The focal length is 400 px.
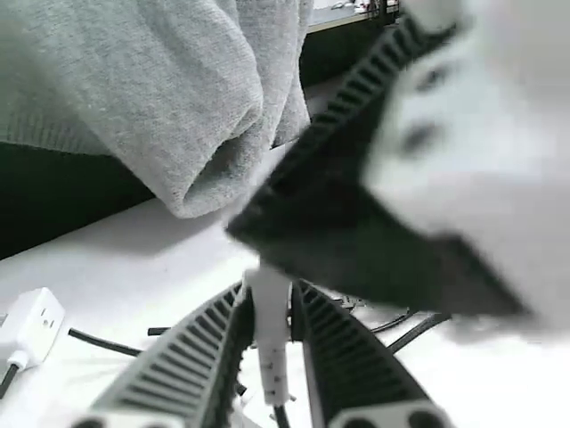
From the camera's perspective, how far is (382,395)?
0.081m

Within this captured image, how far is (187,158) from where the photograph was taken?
309 mm

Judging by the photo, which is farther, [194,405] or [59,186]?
[59,186]

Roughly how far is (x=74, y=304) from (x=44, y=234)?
126 mm

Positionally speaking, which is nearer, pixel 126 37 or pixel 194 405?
pixel 194 405

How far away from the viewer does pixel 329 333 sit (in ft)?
0.330

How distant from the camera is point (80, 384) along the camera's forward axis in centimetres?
22.2

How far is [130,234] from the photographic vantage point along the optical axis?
1.089 ft

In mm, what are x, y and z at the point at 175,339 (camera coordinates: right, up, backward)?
(-25, -30, -96)

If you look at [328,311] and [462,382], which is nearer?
[328,311]

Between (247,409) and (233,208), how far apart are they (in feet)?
0.589

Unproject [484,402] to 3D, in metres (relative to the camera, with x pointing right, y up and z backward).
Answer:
(0.097, -0.090, -0.189)

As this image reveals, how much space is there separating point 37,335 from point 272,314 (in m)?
0.193

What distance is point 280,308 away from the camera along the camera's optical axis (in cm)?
11.9

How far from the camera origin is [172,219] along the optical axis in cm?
34.2

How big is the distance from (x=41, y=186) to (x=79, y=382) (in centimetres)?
20.4

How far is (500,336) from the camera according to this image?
216 millimetres

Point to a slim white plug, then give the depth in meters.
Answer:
(272, 358), 0.123 meters
